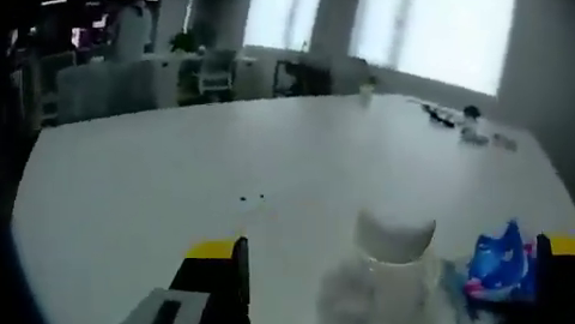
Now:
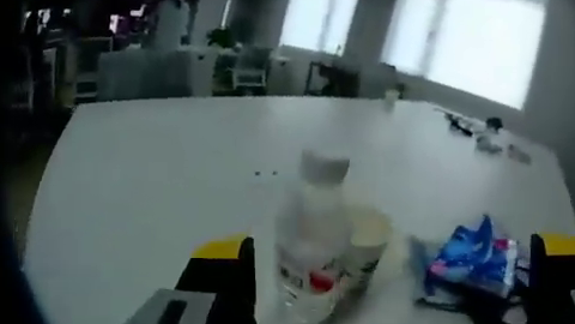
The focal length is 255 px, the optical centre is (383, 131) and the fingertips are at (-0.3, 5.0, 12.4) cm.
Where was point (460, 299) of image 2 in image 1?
[502, 318]
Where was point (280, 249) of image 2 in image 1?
out of view
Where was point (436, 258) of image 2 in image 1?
[469, 277]
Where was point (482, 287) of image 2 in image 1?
[520, 300]
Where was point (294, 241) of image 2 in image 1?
out of view
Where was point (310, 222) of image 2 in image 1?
[377, 307]
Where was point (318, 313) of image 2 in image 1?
out of view
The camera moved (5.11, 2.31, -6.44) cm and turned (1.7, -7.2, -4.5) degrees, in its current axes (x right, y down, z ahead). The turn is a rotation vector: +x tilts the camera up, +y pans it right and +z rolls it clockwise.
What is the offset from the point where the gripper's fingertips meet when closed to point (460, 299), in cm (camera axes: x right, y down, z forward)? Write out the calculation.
In image 1: (502, 318)
Lens distortion: too large to triangulate
Depth ≈ 24.8 cm
Right of the camera ≈ 9.2 cm
Down from the camera ≈ 20.1 cm
Offset = (right, down, depth) − fingertips = (9.2, 20.1, 24.8) − (-0.3, 5.0, 12.4) = (9.5, 15.1, 12.4) cm
Between the fingers? no
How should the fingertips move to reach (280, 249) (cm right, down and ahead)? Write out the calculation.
In image 1: out of view, so can't triangulate
Depth ≈ 16.2 cm
Right of the camera ≈ -7.6 cm
Down from the camera ≈ 8.6 cm
Offset = (right, down, depth) − fingertips = (-7.6, 8.6, 16.2) − (-0.3, 5.0, 12.4) = (-7.3, 3.6, 3.8) cm
Between the fingers? no
